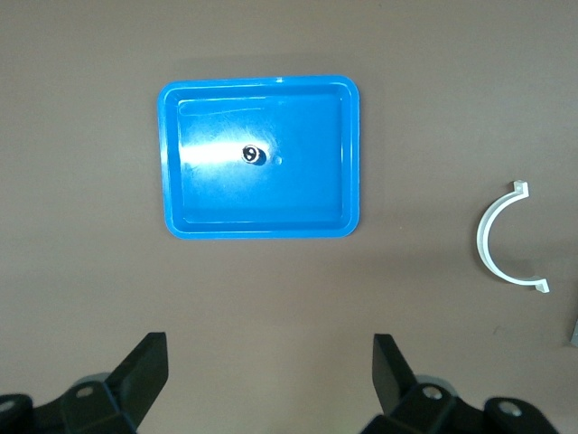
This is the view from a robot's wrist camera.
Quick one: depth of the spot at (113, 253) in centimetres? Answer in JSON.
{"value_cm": 64.6}
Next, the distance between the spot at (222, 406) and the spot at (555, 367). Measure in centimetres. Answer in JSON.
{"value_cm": 62.9}
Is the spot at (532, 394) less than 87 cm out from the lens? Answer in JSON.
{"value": true}
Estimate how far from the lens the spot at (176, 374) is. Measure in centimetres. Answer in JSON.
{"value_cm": 67.4}
